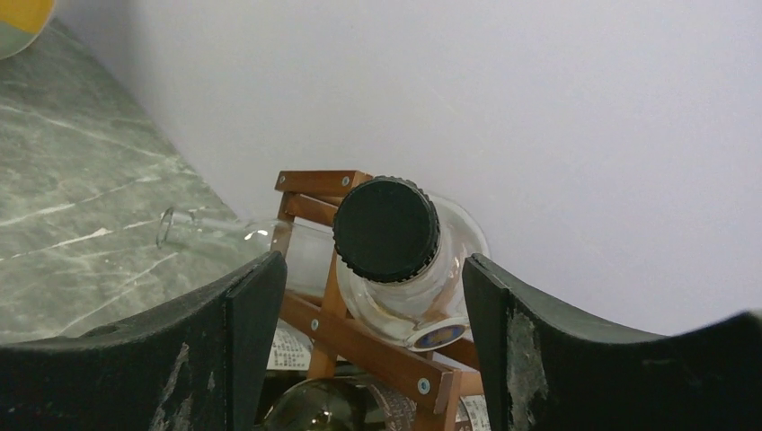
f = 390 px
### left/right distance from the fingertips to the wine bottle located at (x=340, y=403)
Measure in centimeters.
left: 2.1

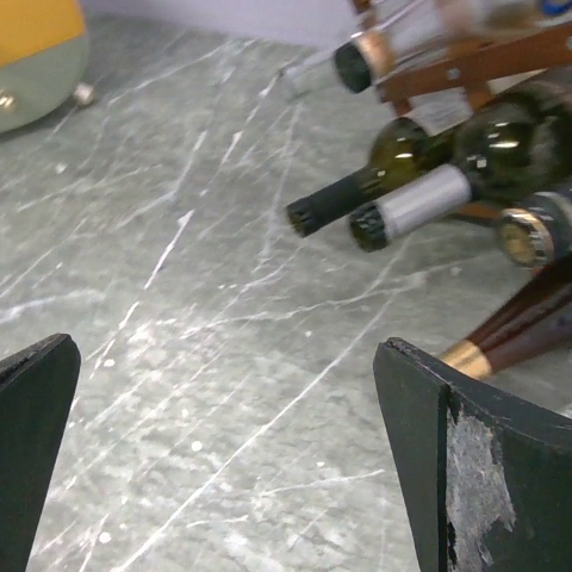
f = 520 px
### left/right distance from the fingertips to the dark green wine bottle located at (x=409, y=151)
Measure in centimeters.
right: 13.2

